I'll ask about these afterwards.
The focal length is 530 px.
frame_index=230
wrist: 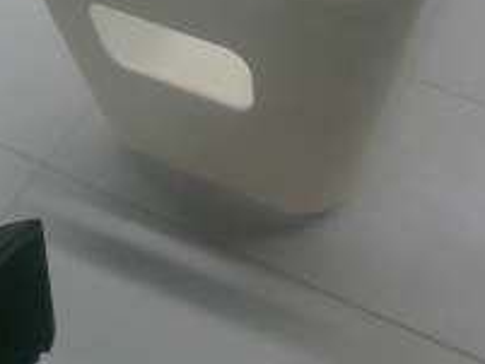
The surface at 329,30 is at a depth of 92 mm.
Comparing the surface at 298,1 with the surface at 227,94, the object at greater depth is the surface at 227,94.
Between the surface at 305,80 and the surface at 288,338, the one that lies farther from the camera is the surface at 288,338.
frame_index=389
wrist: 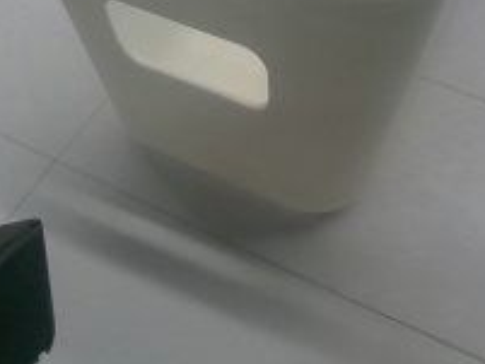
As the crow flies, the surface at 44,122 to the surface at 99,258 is 62 mm.
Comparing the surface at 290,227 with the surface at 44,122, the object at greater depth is the surface at 44,122.
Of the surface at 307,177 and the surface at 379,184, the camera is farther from the surface at 379,184.
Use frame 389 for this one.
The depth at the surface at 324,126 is 120 mm.
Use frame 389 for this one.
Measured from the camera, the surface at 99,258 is 168 mm away.
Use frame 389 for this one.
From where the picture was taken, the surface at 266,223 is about 172 mm away.
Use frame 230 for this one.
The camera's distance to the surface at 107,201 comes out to 179 mm.
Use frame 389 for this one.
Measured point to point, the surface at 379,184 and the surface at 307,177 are 44 mm apart.
